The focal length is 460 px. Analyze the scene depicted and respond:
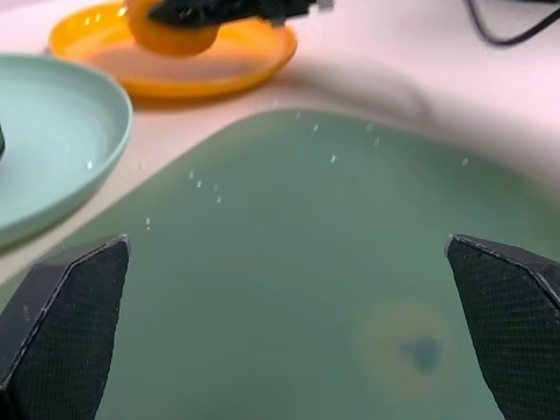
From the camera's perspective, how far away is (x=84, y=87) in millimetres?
300

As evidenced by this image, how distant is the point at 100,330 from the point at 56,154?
0.676 feet

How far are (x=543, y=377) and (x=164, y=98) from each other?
0.30 m

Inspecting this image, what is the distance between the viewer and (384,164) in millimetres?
276

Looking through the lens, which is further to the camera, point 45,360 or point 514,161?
point 514,161

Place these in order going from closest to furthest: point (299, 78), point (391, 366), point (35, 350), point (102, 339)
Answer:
point (35, 350), point (102, 339), point (391, 366), point (299, 78)

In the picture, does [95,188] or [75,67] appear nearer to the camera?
[95,188]

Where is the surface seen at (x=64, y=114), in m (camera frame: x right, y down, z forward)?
(-0.139, -0.062, 0.286)

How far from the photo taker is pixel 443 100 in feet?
1.17

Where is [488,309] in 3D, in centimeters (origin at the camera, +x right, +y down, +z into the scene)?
(3.9, 1.9, 8.9)

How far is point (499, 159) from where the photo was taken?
29.4 centimetres

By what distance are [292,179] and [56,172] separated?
0.13m

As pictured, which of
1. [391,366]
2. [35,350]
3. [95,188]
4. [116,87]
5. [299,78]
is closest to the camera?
[35,350]

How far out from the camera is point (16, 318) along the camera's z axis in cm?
6.3

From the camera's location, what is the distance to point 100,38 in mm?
386

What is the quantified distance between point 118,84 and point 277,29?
0.564 ft

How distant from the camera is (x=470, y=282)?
95mm

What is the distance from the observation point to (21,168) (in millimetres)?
242

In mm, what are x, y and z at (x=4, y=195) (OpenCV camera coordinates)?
(-141, -7, 224)

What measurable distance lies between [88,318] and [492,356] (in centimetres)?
7.4

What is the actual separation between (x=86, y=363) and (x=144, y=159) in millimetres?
203

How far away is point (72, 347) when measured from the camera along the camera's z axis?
70mm

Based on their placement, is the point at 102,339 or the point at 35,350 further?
the point at 102,339
